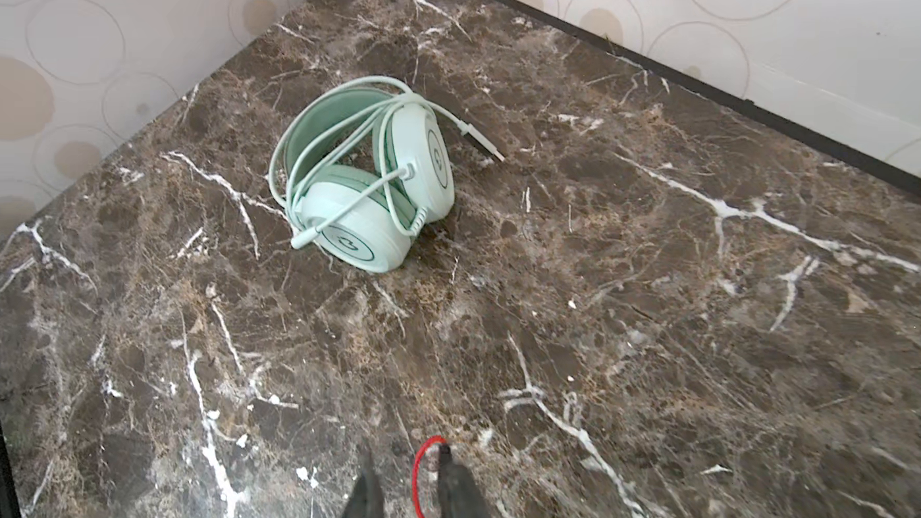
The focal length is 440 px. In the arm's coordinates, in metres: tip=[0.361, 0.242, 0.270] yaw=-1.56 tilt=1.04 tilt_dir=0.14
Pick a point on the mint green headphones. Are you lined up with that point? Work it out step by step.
Mint green headphones: at (351, 211)
Going straight down, the gripper lands at: (491, 516)
Offset right in the picture: about -0.081 m
Offset up in the picture: about 0.187 m
Picture right, in the arm's axes = (cos(yaw), sin(yaw)) = (cos(-1.56), sin(-1.56)) = (0.011, -1.000)
Picture up, in the arm's axes = (-sin(yaw), cos(yaw)) = (1.000, 0.011)
Move = offset right * picture right + offset up * picture up = -0.081 * (0.011, -1.000) + 0.187 * (1.000, 0.011) = (0.186, 0.083) m
New position = tip + move = (0.361, 0.242) + (0.186, 0.083) = (0.547, 0.325) m
Length of the move = sqrt(0.186^2 + 0.083^2) = 0.204 m
Lined up (within 0.02 m)? 0.204 >= 0.02, so no
